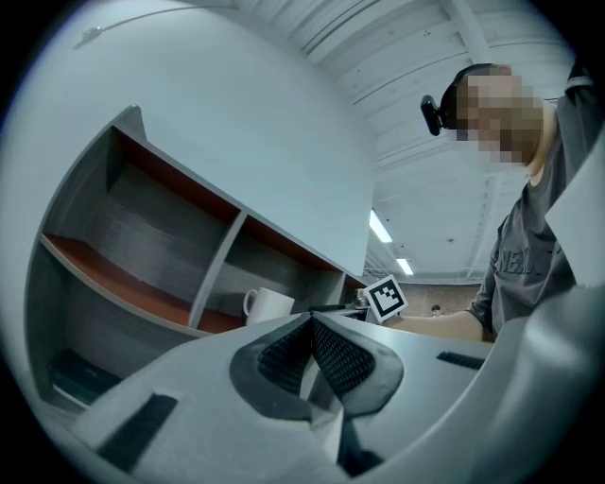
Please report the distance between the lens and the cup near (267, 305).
Looks like 269 mm.

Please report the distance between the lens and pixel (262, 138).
Looks like 401 mm.

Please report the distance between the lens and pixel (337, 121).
Looks like 739 mm.

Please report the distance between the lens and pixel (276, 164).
Looks like 432 mm.

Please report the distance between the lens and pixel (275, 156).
Looks like 431 mm.

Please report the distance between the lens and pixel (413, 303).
Looks like 3668 mm.

